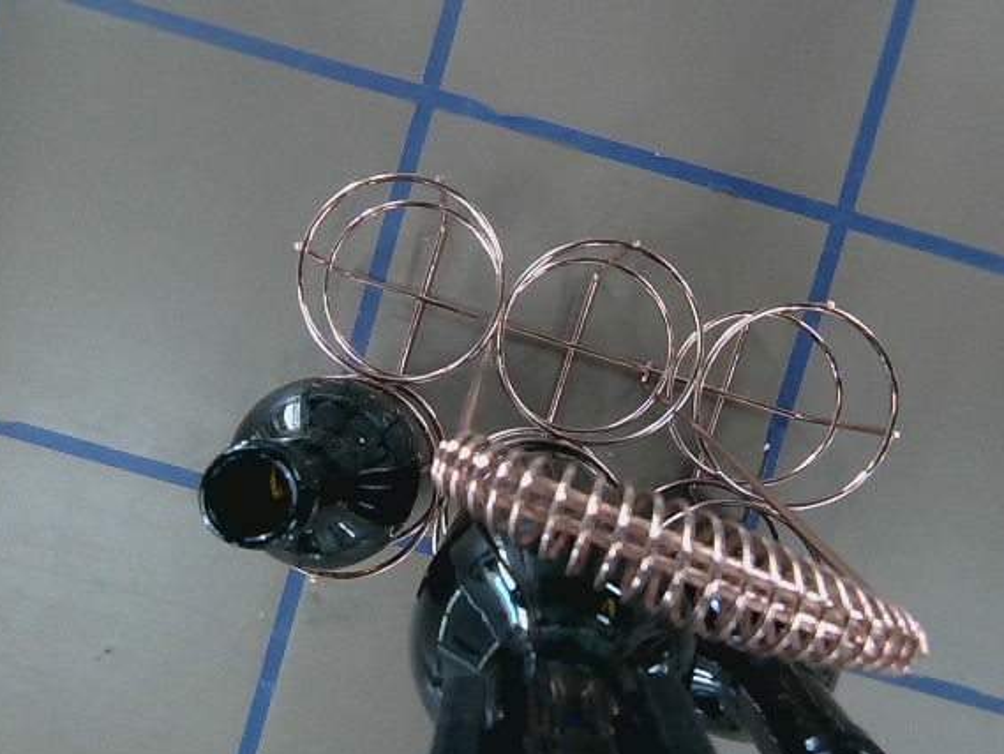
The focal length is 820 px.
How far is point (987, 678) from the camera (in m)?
0.468
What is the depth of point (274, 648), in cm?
46.6
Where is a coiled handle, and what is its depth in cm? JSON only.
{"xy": [717, 578], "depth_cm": 13.5}
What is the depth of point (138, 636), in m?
0.466
